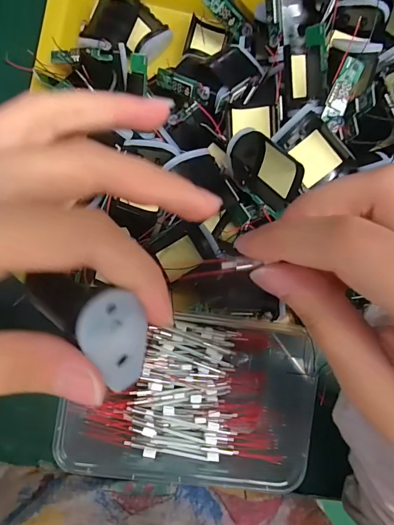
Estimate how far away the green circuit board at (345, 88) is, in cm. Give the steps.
Opposite edges: (354, 57), (326, 121)
Physical size ≈ 4.2 cm
Apparent size = sqrt((354 - 326)^2 + (121 - 57)^2) = 70 px
Focal length ≈ 370 px
Depth = focal length * physical size / apparent size = 370 * 4.2 / 70 = 22.2 cm
